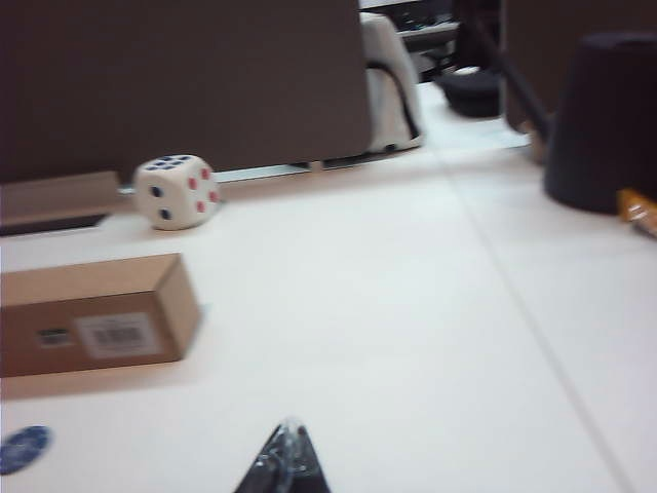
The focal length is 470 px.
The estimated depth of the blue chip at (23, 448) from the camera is 0.318 metres.
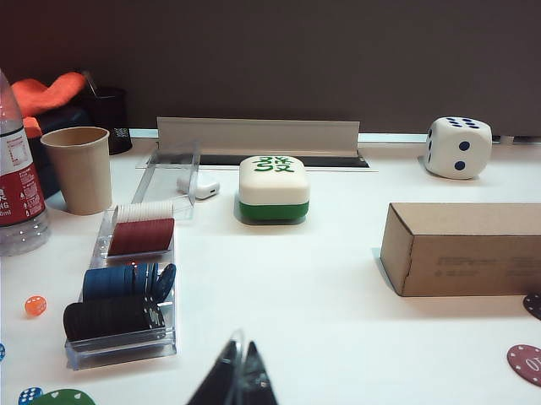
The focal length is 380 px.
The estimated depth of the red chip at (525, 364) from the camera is 0.292 metres.
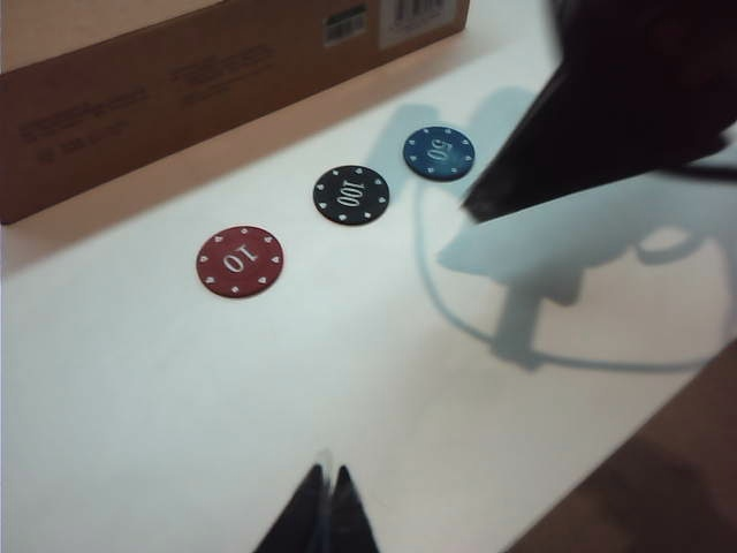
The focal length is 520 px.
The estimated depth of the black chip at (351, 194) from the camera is 0.263 metres.
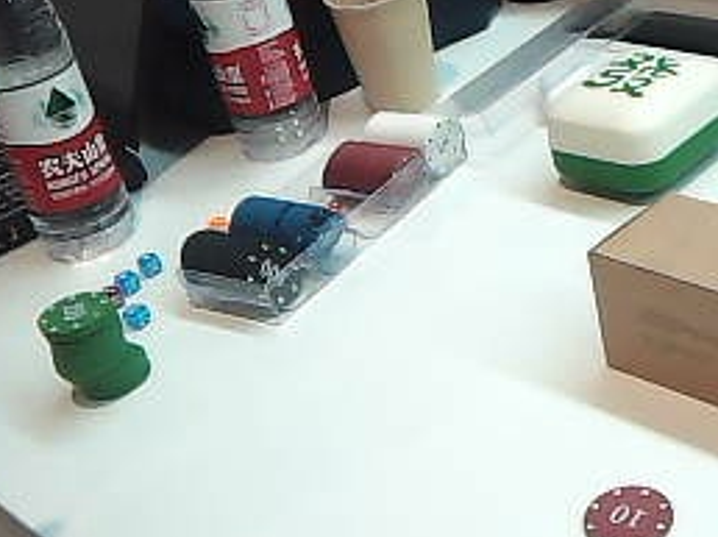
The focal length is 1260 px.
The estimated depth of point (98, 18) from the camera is 0.965 metres.
